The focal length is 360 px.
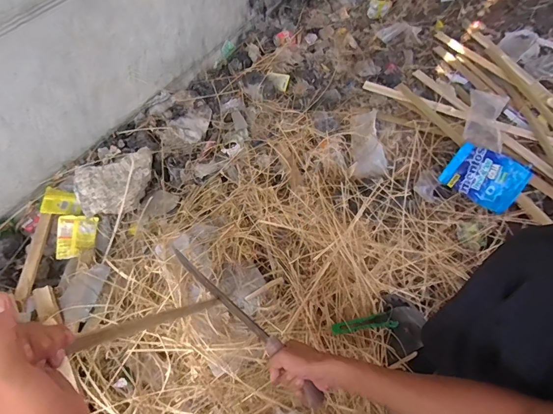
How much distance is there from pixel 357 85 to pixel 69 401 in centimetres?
122.9

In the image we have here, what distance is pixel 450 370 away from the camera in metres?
0.595

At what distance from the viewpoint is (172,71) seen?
4.064ft

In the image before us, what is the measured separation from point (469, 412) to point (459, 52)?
1.212 m

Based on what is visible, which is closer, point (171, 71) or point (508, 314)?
point (508, 314)

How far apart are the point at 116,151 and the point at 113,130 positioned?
0.090 meters

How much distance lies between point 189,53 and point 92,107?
0.383 meters

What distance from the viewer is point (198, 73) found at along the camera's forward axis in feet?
4.374

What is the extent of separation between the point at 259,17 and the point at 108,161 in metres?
0.818

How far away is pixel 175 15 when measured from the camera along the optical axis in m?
1.136

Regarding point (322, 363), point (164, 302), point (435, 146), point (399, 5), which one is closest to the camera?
point (322, 363)

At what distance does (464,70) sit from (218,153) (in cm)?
86.8

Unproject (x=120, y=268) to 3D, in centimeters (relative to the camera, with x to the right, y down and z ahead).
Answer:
(-39.9, 15.8, 93.3)

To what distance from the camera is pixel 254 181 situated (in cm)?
94.3

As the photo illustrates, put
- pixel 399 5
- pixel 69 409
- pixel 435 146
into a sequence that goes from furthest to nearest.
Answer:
pixel 399 5
pixel 435 146
pixel 69 409

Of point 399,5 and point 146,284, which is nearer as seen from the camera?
point 146,284

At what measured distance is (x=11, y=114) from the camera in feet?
2.977

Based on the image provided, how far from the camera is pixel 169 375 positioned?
30.79 inches

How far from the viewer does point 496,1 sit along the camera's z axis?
4.397 feet

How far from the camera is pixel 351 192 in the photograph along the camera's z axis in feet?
3.028

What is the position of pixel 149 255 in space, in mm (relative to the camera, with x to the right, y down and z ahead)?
(-312, 118, 893)

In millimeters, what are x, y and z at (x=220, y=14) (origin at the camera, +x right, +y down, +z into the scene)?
(-198, -678, 1287)

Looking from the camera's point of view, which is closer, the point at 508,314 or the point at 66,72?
the point at 508,314
